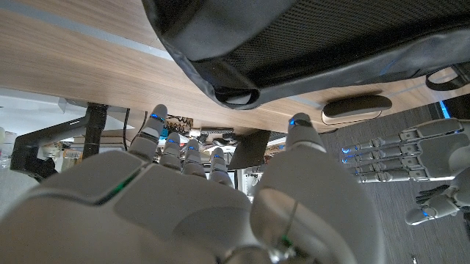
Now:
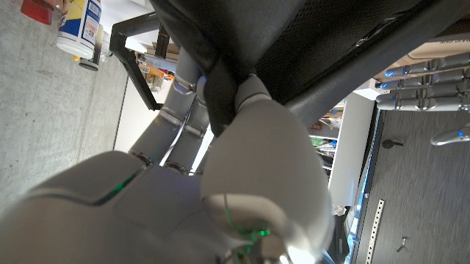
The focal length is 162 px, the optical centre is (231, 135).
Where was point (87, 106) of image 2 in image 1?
out of view
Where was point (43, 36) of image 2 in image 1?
out of view
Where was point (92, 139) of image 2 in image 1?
out of view
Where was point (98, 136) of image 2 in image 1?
out of view
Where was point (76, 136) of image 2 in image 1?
out of view
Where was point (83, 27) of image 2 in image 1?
out of view
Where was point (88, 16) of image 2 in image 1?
out of view
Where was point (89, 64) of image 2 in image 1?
out of view
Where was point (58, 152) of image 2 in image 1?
out of view
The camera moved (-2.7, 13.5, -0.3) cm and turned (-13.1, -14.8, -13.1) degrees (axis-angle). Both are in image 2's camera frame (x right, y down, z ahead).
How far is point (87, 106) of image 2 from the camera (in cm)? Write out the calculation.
Same point in image 1: out of view, so can't triangulate
Estimated depth ~ 122.2 cm
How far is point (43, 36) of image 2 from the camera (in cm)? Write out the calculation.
Same point in image 1: out of view, so can't triangulate
Estimated depth ~ 74.2 cm
